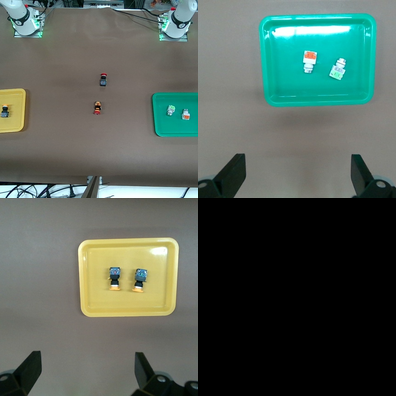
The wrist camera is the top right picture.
Question: In the left-right direction, how far is the green tray seen at column 290, row 84 from the fingers?
Answer: left by 52 mm

Question: tcp to the green tray seen at column 290, row 84 along the approach axis, how far
Answer: 405 mm

Question: Up or down, in the image from the gripper's camera, to point the fingers at the green tray seen at column 290, row 84?
Answer: up

